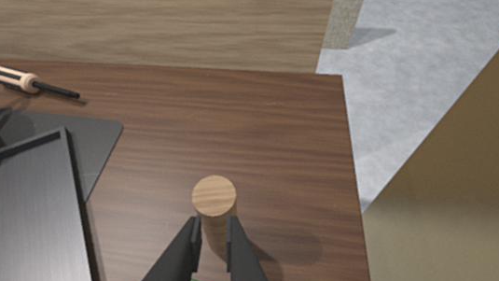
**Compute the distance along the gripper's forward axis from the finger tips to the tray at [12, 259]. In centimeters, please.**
About 8.8 centimetres along the axis.

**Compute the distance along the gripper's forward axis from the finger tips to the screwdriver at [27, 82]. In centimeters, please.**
About 24.7 centimetres along the axis.

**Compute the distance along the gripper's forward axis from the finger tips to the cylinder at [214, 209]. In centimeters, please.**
About 3.8 centimetres along the axis.

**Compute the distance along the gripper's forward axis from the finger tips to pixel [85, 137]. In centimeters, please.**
About 19.6 centimetres along the axis.

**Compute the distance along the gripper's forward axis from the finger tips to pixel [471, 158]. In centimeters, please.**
About 22.1 centimetres along the axis.

